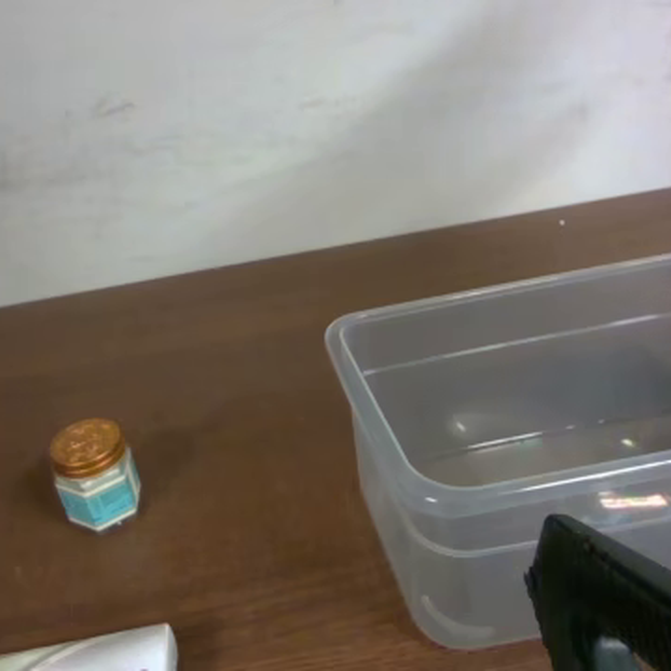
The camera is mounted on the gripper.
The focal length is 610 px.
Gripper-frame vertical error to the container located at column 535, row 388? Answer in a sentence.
For the arm to point straight at the container located at column 535, row 388, its up/down shift in the gripper's own frame is 3.9 inches down.
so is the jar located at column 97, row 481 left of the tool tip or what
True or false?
true
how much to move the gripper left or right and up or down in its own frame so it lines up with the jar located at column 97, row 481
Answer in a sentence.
The in-plane displacement from the gripper axis to the jar located at column 97, row 481 amounts to 3.0 inches left and 5.3 inches down.
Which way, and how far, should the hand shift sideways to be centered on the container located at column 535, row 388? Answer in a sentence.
The arm's lateral step to align the jaws with the container located at column 535, row 388 is 6.3 inches right.
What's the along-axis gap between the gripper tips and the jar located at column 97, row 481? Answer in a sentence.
Ignoring sideways offset, the jar located at column 97, row 481 is ahead of the fingertips along the approach axis by 7.0 inches.
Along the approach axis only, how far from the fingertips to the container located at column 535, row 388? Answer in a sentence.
Moving straight along its axis, the tool tip reaches the level of the container located at column 535, row 388 after 8.5 inches.
